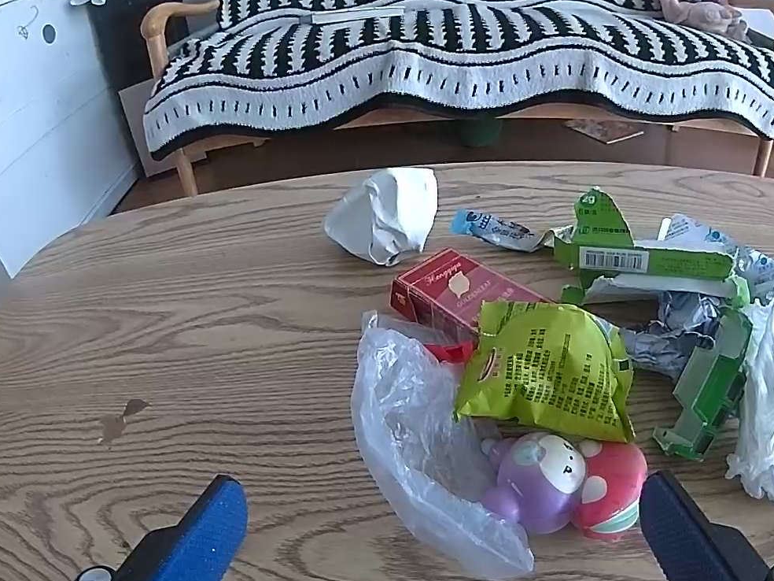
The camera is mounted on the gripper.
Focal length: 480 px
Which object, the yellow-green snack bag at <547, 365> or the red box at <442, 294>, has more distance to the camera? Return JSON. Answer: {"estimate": "red box"}
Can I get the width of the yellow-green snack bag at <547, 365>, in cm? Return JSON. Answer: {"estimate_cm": 7.7}
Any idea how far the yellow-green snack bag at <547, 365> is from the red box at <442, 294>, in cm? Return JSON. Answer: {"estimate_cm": 9.7}
